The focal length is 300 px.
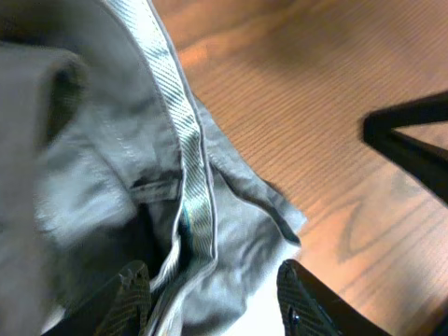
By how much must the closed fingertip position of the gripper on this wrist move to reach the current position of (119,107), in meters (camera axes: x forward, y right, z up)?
(0.084, -0.058, 0.070)

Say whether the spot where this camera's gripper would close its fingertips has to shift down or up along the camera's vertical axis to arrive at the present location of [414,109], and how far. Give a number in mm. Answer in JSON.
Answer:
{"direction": "up", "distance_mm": 63}

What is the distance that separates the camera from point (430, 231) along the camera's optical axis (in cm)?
35.1

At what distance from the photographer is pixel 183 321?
21.6 centimetres

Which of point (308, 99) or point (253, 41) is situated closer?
point (253, 41)

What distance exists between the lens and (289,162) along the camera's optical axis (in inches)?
10.45

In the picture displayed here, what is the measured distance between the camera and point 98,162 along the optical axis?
18.9 centimetres

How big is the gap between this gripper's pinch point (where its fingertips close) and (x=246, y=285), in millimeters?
141

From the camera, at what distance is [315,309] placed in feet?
0.212

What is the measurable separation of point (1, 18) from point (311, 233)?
279mm

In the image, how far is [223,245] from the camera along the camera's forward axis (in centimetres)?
22.3

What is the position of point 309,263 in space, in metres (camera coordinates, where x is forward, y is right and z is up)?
(0.282, 0.079, -0.088)

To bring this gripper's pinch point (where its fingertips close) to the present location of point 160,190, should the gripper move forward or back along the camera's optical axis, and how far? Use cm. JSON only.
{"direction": "forward", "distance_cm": 9.7}

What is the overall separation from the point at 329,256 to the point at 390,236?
8.4 centimetres

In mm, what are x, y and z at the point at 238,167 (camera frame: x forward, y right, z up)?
(244, 11, 0)

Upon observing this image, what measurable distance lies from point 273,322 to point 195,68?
222 millimetres

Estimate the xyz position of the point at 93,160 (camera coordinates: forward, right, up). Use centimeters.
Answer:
(18.8, -8.3, 0.4)

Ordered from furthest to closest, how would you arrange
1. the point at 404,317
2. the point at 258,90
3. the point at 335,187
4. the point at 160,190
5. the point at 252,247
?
the point at 404,317 > the point at 335,187 > the point at 258,90 > the point at 252,247 > the point at 160,190

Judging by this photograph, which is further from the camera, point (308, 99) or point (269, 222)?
point (308, 99)

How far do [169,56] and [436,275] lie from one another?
1.289ft

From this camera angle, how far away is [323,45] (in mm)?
271

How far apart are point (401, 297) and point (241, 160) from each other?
0.255 meters

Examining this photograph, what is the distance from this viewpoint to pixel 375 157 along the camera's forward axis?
1.007ft

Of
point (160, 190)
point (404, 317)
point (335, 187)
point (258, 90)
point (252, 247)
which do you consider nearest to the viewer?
point (160, 190)

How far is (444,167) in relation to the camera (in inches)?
6.09

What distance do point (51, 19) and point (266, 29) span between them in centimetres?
15.6

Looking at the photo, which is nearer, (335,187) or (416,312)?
(335,187)
